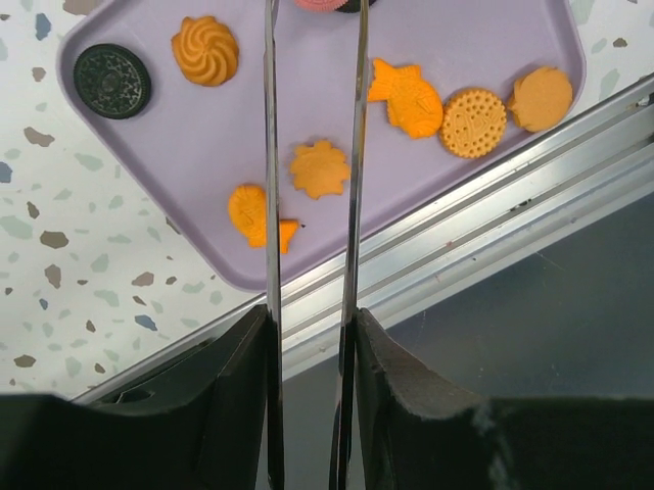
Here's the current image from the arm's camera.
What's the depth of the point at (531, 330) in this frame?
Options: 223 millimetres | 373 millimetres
373 millimetres

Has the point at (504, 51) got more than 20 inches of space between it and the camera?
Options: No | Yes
No

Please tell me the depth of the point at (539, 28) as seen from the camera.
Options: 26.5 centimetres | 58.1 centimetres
26.5 centimetres

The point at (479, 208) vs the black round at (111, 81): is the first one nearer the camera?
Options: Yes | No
No

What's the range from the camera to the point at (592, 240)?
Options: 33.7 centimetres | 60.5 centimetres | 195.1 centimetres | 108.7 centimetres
33.7 centimetres

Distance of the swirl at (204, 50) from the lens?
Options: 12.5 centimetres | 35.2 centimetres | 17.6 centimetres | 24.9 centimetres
24.9 centimetres

